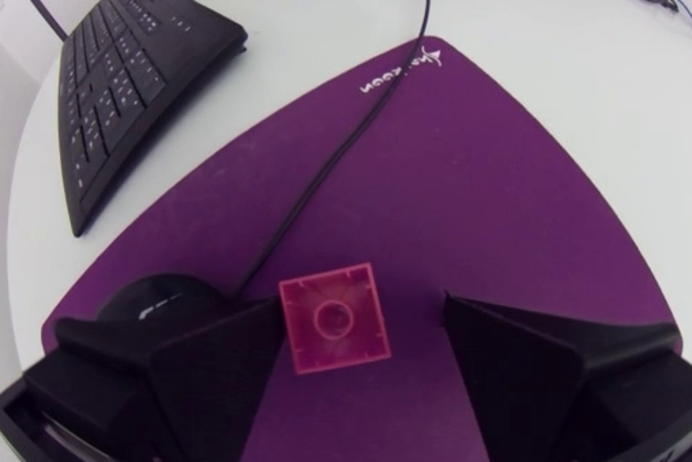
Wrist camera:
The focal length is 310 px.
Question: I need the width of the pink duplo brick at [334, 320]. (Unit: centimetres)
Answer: 3.1 centimetres

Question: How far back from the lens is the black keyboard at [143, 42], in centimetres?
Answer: 15.7 centimetres

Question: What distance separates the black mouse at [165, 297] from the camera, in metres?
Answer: 0.099 metres

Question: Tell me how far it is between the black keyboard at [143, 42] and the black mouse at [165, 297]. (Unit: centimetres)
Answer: 19.5 centimetres

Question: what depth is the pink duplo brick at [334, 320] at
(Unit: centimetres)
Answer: 10.0 centimetres

